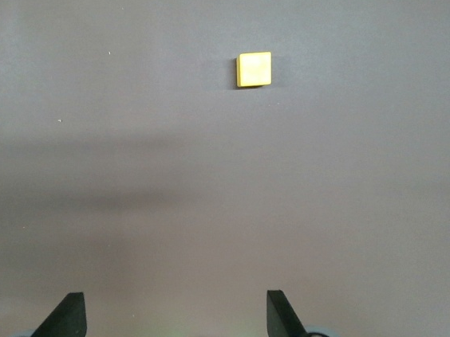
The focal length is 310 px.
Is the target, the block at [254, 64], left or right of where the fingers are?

It's right for the block at [254, 64].

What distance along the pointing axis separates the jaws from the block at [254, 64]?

The block at [254, 64] is 366 mm ahead.

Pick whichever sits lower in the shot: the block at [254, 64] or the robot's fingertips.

The robot's fingertips are lower in the shot.

